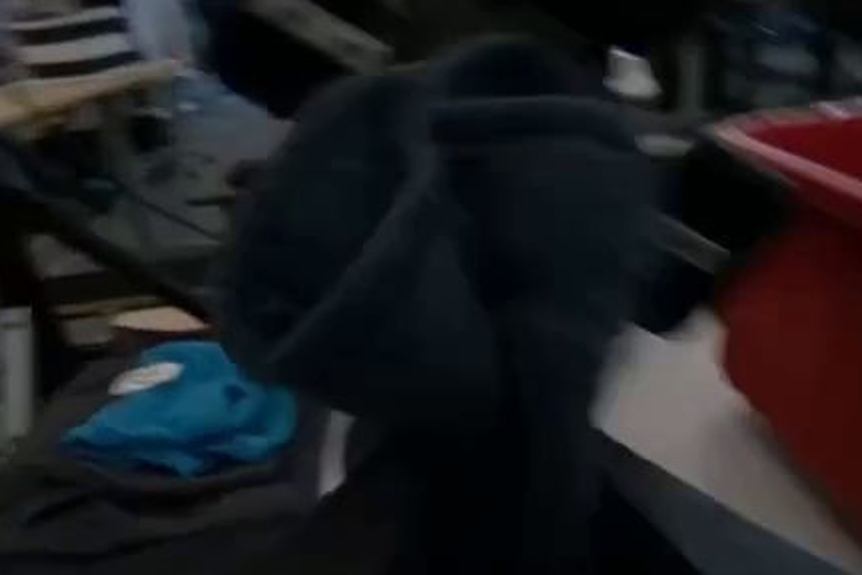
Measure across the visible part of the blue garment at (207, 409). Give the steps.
Real size ≈ 15.0 cm
Edges: (102, 409), (296, 409)
Size in pixels = 296 - 102 = 194 px
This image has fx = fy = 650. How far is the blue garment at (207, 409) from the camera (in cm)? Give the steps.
Distance from the camera = focal length · real size / size in pixels = 650 · 15.0 / 194 = 50.3 cm
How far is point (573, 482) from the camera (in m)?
0.08
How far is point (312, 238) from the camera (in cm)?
8.7
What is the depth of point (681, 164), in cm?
20.0
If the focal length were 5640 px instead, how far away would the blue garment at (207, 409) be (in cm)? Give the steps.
Distance from the camera = focal length · real size / size in pixels = 5640 · 15.0 / 194 = 436.1 cm
